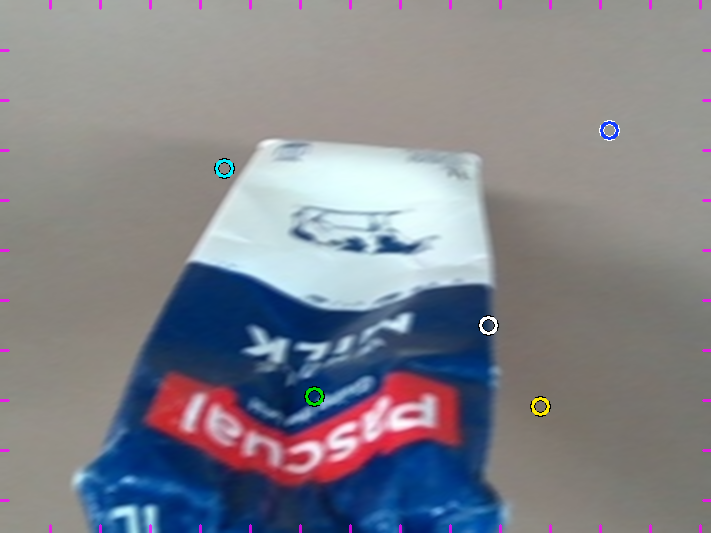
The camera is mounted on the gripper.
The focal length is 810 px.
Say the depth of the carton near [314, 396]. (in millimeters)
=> 130 millimetres
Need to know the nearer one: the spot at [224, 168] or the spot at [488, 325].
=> the spot at [488, 325]
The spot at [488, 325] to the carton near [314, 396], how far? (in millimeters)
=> 34 millimetres
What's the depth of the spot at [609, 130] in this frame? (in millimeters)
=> 379 millimetres
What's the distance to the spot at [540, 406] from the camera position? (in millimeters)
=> 412 millimetres
